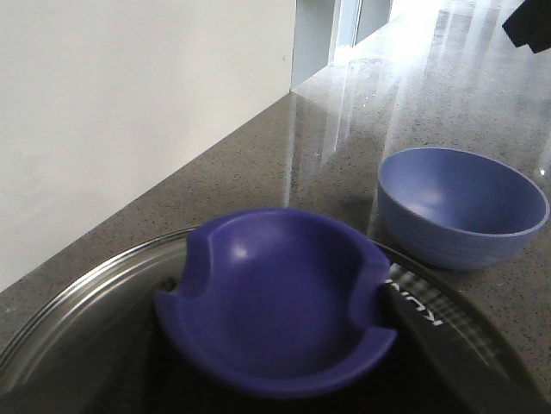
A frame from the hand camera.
Q: Do I correct left or right to get aligned with the blue bowl @ (456, 207)?
[a] left [b] right
A: [b] right
Q: How far is the blue bowl @ (456, 207) from me, looking through this camera?
[a] 43.4 cm [b] 21.8 cm [c] 5.5 cm [d] 10.9 cm
A: [a] 43.4 cm
